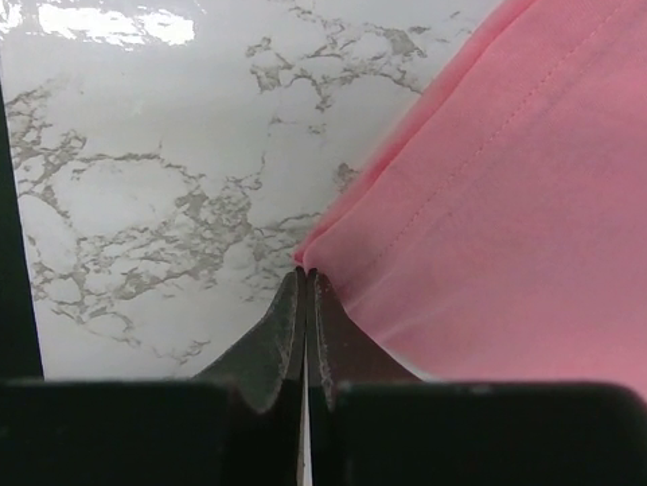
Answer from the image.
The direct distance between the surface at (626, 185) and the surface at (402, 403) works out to one hundred forty-two millimetres.
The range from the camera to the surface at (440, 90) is one hundred twenty-nine millimetres.
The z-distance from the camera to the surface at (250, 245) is one hundred forty-three millimetres.
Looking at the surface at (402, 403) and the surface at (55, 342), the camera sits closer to the surface at (402, 403).
